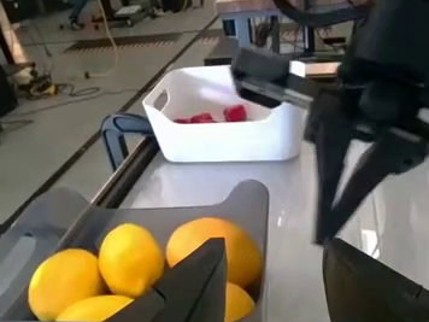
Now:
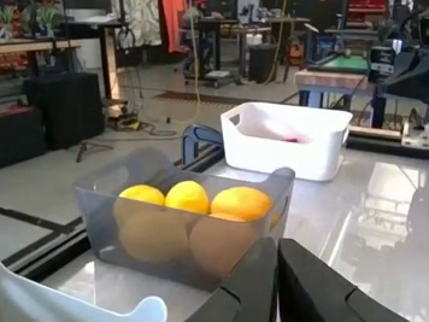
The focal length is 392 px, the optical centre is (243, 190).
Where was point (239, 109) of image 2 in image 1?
[164, 82]
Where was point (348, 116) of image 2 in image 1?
[296, 71]
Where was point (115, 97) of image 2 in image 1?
[18, 60]
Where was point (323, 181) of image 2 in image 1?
[287, 160]
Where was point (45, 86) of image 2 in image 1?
out of view
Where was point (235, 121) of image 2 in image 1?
[162, 103]
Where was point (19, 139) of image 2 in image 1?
out of view
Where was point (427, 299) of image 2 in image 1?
out of view
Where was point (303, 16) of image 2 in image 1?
out of view
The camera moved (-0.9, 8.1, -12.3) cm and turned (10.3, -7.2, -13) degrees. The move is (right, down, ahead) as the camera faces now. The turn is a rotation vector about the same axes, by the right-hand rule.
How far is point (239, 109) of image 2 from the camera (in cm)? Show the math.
Match in image 1: (164, 82)
Lens distortion: small
Corrected for the turn = (164, 82) rotated by (-10.3, 7.2, 13) degrees = (233, 147)
Disparity in y = 147 − 109 = 38 px
Pixels from centre = 147 − 190 = -43 px
Depth = (focal length × move down − pixels from centre × move ahead) ÷ disparity = (392 × 8.1 − (-43) × (-12.3)) ÷ 38 = (3175.2 − 528.9) ÷ 38 = 2646.3 ÷ 38 = 69.6 cm
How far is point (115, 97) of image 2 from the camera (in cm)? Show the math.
Match in image 1: (18, 60)
Lens distortion: small
Corrected for the turn = (18, 60) rotated by (-10.3, 7.2, 13) degrees = (111, 102)
Disparity in y = 102 − 97 = 5 px, too small to triangulate
Estimated depth ≈ 405.1 cm
